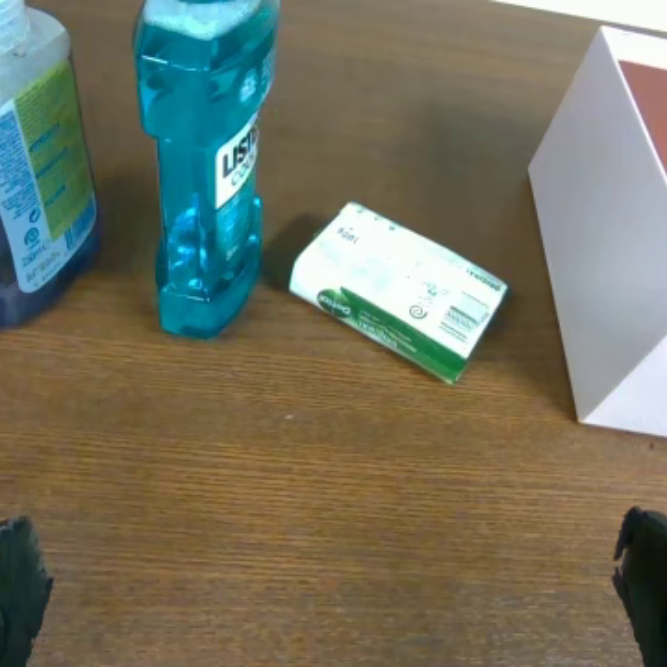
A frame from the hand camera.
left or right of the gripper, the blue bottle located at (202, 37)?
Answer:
left
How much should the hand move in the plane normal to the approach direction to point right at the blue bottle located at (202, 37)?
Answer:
left 3.8 cm / up 7.3 cm
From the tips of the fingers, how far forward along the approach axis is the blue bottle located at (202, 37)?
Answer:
11.7 cm
